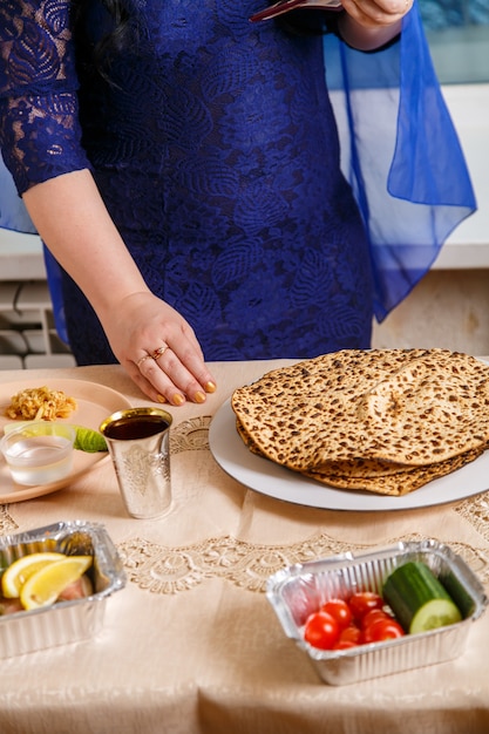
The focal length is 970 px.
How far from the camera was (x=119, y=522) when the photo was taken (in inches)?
45.0

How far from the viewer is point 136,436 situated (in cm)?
115

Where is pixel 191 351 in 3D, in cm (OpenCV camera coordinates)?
(-8, -2, 143)

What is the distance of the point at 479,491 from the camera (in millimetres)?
1091

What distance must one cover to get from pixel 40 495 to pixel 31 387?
324 mm

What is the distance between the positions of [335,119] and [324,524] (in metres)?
1.12

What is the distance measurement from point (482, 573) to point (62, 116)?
0.95 metres

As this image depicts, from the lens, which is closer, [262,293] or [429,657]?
[429,657]

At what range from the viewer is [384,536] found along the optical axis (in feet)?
3.53

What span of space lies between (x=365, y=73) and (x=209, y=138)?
43 cm

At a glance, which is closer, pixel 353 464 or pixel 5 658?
pixel 5 658

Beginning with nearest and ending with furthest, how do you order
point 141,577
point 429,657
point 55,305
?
point 429,657 < point 141,577 < point 55,305

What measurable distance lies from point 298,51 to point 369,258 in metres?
0.49

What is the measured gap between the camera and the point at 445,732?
857 millimetres

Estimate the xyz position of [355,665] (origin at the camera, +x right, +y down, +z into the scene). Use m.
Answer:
(0.10, 0.26, 0.85)

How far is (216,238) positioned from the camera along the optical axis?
171cm

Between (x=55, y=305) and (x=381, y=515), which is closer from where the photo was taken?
(x=381, y=515)

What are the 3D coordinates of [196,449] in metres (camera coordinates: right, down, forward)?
(-0.06, 0.11, 1.31)

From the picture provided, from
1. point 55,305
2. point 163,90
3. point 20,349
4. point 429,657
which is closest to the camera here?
point 429,657

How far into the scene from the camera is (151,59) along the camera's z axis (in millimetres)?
1571

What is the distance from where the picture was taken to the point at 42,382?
1.50 m

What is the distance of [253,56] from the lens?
1604mm

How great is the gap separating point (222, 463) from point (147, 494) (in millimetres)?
113
